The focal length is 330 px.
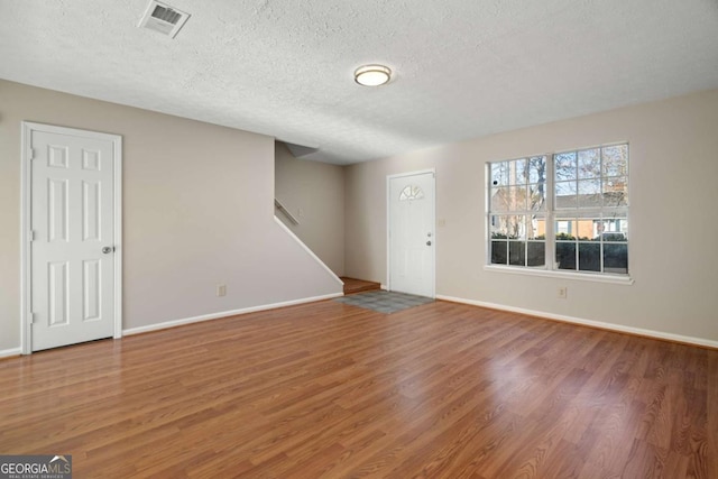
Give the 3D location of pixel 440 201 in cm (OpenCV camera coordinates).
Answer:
(131, -62, 535)

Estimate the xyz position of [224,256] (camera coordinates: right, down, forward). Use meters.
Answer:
(-1.77, 0.22, 4.37)

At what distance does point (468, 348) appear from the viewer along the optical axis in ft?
10.5

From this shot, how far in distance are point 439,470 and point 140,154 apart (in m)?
4.08

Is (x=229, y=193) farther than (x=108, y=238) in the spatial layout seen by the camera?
Yes

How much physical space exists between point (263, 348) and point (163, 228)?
1.91 m

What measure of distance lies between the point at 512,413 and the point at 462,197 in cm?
350

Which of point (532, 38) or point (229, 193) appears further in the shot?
point (229, 193)

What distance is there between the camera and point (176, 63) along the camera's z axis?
2.72 meters

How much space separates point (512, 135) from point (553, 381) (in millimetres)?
3289

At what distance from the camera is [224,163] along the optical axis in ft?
14.3

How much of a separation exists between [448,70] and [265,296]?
366 cm

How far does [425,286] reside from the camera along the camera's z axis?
18.4 ft

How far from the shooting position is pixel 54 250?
321 cm

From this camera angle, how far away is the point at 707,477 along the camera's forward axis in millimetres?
1549

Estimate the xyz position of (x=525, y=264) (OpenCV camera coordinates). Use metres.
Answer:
(2.29, 0.34, 4.56)

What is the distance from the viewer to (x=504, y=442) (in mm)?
1799

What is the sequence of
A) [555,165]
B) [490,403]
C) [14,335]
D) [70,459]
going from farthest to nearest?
[555,165] > [14,335] > [490,403] > [70,459]

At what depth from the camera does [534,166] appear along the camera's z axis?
4.47 metres

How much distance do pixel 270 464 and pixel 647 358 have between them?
10.8 feet

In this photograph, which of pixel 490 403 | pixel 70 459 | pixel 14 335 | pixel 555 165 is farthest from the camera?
pixel 555 165

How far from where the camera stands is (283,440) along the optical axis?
1.81 meters

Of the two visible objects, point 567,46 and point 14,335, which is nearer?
point 567,46
